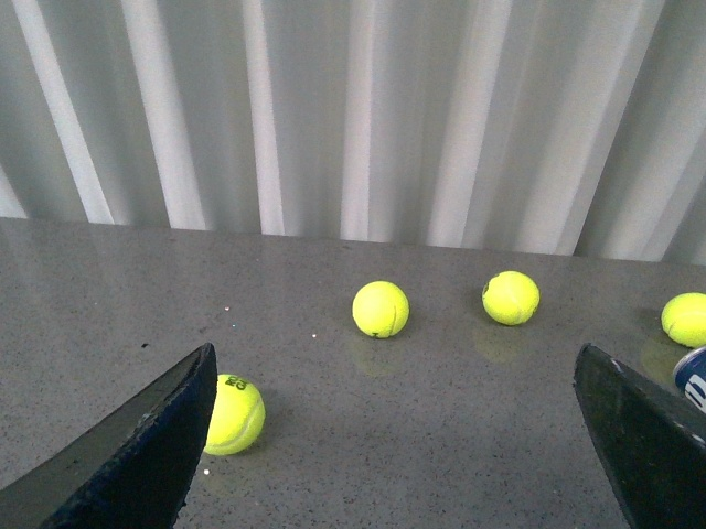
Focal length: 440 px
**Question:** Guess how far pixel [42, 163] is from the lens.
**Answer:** Seen from the camera, pixel [42, 163] lies at a depth of 730 mm.

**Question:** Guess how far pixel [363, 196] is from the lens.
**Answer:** Seen from the camera, pixel [363, 196] lies at a depth of 706 mm.

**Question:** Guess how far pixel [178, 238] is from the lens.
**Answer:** Seen from the camera, pixel [178, 238] lies at a depth of 730 mm.

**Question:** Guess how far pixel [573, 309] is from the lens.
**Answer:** Seen from the camera, pixel [573, 309] lies at a depth of 609 mm.

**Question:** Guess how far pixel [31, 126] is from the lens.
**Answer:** Seen from the camera, pixel [31, 126] lies at a depth of 689 mm.

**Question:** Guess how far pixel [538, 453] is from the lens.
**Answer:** Seen from the camera, pixel [538, 453] lies at a depth of 405 mm.

